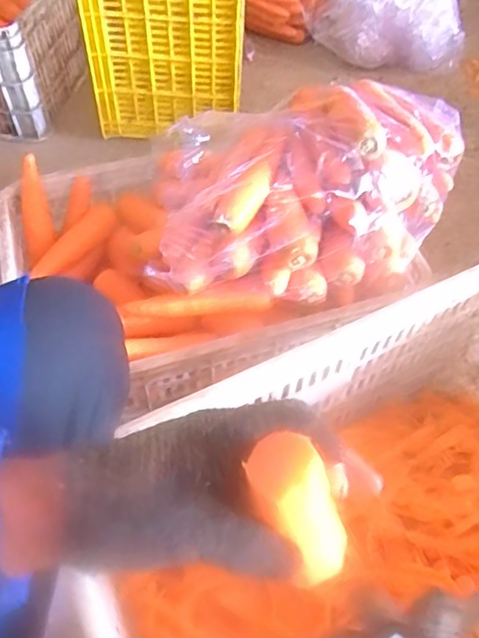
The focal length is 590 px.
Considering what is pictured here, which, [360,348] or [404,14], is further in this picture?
[404,14]

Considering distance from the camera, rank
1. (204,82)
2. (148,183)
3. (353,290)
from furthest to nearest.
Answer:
1. (204,82)
2. (148,183)
3. (353,290)

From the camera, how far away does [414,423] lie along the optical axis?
862 millimetres

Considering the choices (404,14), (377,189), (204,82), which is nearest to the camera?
(377,189)

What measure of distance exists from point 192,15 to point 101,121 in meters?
0.319

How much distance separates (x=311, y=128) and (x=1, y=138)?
0.903m

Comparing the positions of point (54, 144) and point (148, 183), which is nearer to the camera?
point (148, 183)

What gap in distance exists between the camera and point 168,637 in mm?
676

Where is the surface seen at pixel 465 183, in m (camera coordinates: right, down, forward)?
(0.492, -0.295, 1.248)

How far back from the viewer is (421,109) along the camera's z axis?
29.58 inches

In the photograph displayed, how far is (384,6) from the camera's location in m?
1.350

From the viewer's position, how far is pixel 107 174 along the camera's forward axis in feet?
2.828

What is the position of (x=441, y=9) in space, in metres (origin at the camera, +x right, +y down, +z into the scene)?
(0.481, -0.739, 1.343)

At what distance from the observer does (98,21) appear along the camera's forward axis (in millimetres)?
1078

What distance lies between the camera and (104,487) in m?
0.294

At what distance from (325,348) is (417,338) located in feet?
0.539

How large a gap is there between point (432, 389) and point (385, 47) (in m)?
0.939

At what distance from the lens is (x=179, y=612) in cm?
69.1

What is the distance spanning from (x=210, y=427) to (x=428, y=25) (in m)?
1.395

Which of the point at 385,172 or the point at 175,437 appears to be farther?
the point at 385,172

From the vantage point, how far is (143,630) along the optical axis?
2.237 ft

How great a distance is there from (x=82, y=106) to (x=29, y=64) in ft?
0.947

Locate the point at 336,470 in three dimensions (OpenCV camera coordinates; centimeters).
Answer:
(4.9, 7.6, 30.0)
